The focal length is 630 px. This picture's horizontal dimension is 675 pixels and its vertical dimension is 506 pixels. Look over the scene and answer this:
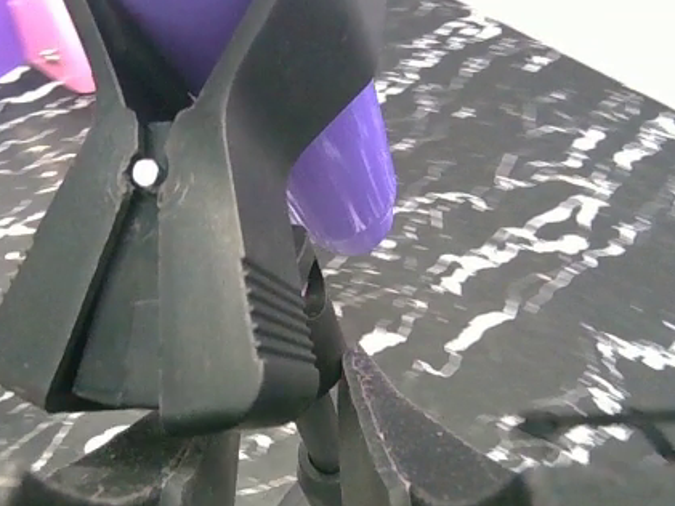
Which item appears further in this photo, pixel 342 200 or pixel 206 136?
pixel 342 200

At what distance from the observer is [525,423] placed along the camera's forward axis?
37.7cm

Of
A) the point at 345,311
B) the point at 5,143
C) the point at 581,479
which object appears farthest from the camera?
the point at 5,143

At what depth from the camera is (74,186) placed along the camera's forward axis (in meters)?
0.080

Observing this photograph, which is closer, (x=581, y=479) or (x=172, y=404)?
(x=581, y=479)

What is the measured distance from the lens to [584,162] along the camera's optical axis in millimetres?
517

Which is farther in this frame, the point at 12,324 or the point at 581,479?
the point at 12,324

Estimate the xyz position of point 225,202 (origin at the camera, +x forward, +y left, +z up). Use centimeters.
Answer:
(7.1, 1.3, 0.6)

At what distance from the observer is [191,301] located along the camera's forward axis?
0.227 ft

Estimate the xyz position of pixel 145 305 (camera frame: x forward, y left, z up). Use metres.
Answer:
(0.075, 0.023, -0.006)

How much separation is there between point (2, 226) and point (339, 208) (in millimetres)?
447

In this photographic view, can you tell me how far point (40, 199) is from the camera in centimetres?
50.9

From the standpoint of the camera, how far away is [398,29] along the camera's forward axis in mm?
647

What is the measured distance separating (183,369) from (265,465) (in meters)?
0.317

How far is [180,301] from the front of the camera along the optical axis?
0.070 metres

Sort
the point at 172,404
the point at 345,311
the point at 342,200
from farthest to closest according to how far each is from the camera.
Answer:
the point at 345,311
the point at 342,200
the point at 172,404

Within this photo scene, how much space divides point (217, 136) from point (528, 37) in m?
0.622

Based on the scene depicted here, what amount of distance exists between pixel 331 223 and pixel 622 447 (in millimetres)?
304

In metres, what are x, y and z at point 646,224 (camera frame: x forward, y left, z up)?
(0.473, -0.226, 0.020)

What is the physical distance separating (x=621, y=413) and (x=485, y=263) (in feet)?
0.435

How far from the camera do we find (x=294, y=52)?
8.5 cm

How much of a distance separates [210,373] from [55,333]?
21 mm

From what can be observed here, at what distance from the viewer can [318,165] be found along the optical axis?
0.396ft
